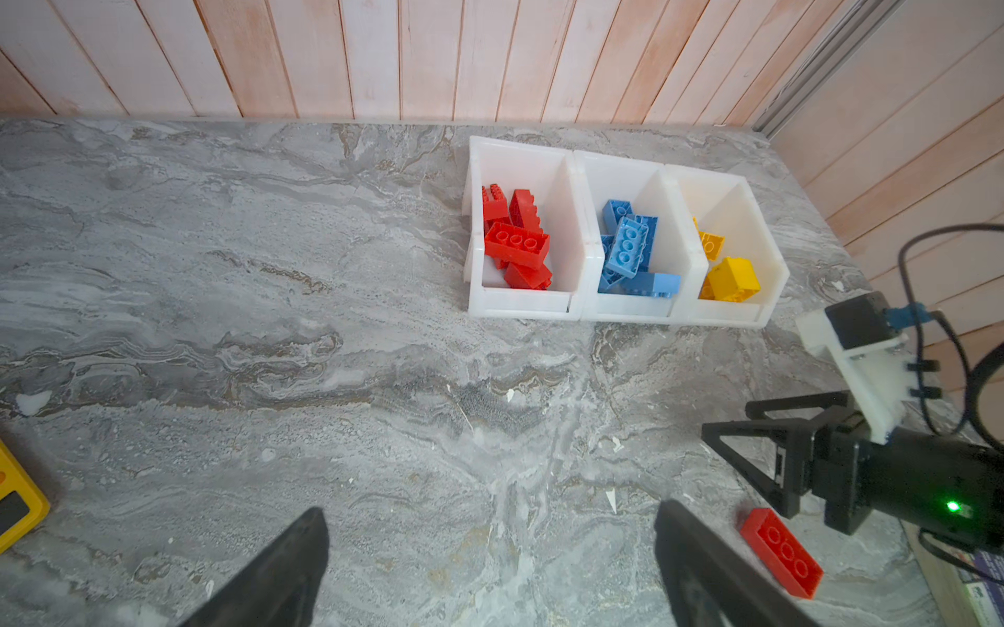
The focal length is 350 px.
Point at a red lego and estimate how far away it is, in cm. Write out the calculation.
Location: (789, 562)
Endpoints: (767, 567), (797, 541)
Size in the image = √((797 − 767)² + (567 − 541)²) = 40 px
Actual size ≈ 3.7 cm
Depth = focal length × actual size / size in the image = 350 × 3.7 / 40 = 32.4 cm
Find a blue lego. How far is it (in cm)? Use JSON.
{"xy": [650, 283], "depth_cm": 38.0}
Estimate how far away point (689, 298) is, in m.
0.388
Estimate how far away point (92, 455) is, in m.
0.270
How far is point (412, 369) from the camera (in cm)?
34.6
